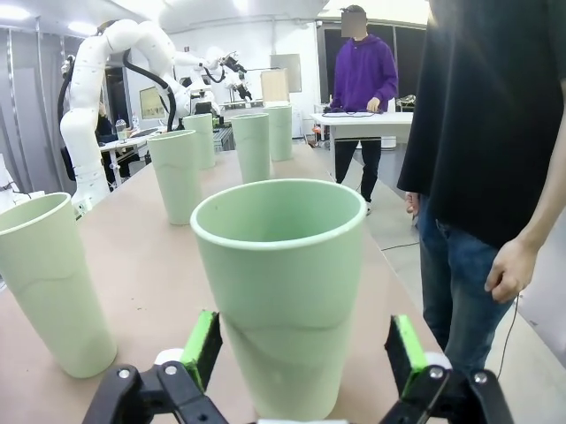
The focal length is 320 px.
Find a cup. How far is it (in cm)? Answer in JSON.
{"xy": [254, 223], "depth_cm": 20.2}
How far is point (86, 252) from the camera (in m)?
0.48
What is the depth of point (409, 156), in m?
0.64
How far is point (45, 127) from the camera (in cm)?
307.5
